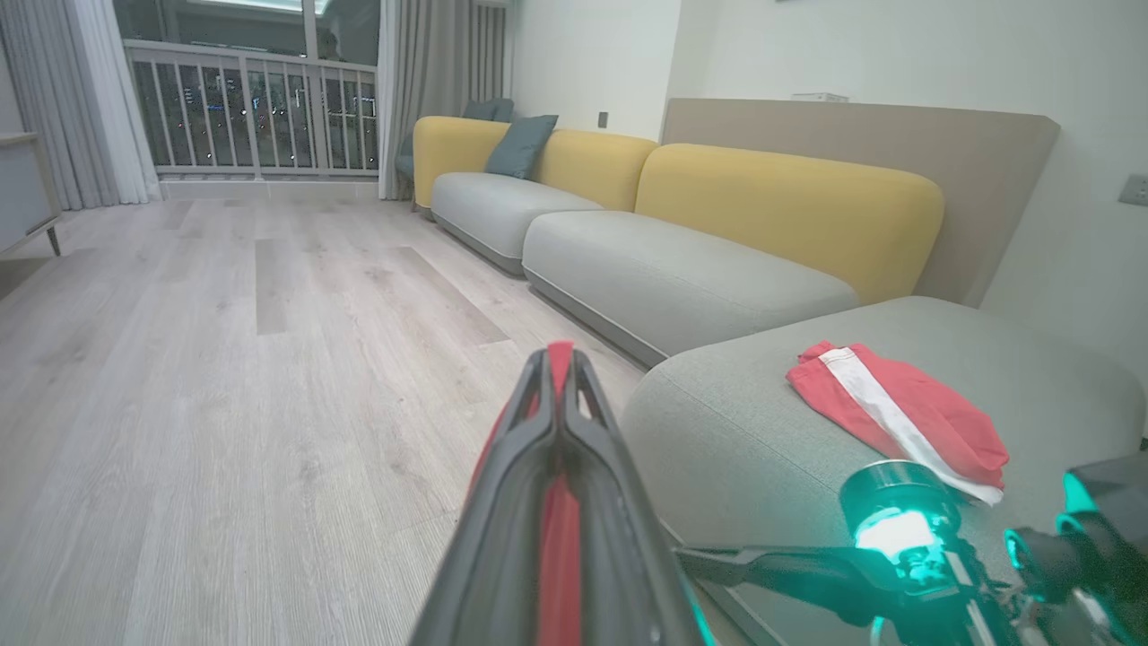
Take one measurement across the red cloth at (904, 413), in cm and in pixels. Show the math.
True size: about 26.9 cm
Edges: (803, 353), (1001, 471)
Apparent size = sqrt((1001 - 803)^2 + (471 - 353)^2) = 230 px
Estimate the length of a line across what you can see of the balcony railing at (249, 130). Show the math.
True size: about 91.9 cm
Edges: (248, 174), (253, 52)
Apparent size = sqrt((253 - 248)^2 + (174 - 52)^2) = 122 px
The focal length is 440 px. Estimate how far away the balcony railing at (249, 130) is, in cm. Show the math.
Distance from the camera = focal length * true size / apparent size = 440 * 91.9 / 122 = 331.4 cm
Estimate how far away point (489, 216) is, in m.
2.204
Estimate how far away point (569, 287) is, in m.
1.700
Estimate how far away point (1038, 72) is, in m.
1.434
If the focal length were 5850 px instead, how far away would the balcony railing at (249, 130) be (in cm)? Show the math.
Distance from the camera = focal length * true size / apparent size = 5850 * 91.9 / 122 = 4406.7 cm
